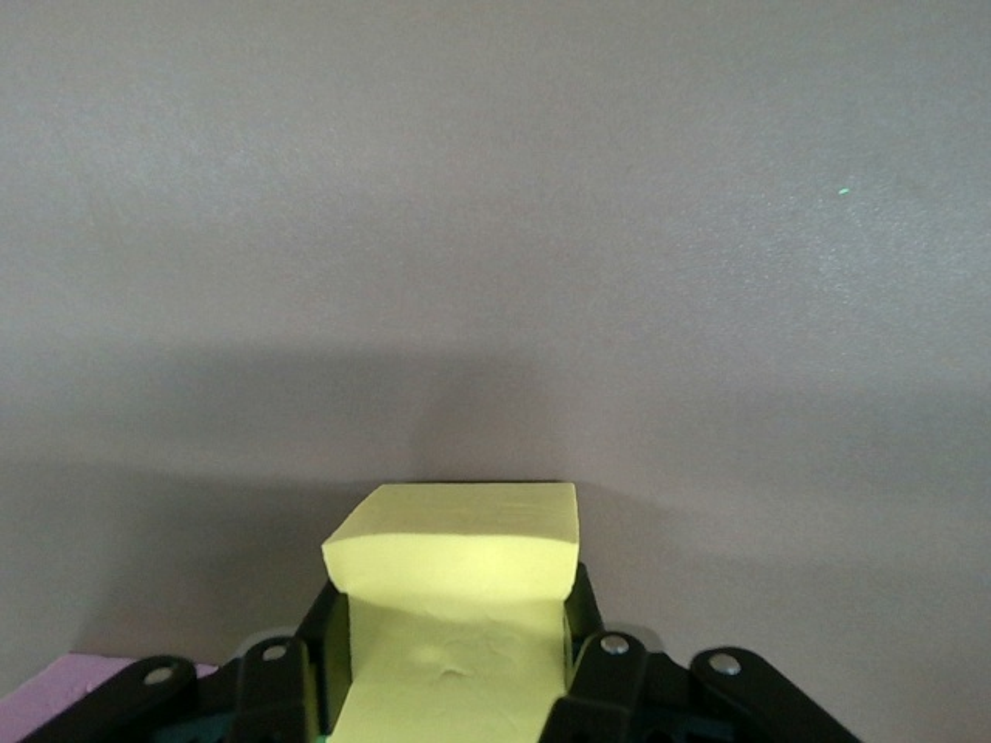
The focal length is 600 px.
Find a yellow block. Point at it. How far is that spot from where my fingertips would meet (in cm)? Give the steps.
Where the fingertips would meet: at (459, 592), depth ≈ 16.4 cm
Yellow block: at (456, 573), depth ≈ 13.0 cm
Forward = object depth - fingertip depth = 13.0 - 16.4 = -3.4 cm
Right of the fingertips ≈ 0.1 cm
Down from the fingertips ≈ -1.6 cm
Distance = sqrt(forward^2 + right^2 + down^2) = sqrt((-3.4)^2 + 0.1^2 + (-1.6)^2) = 3.8 cm
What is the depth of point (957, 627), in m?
0.19
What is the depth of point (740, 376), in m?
0.19
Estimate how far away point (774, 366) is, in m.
0.19
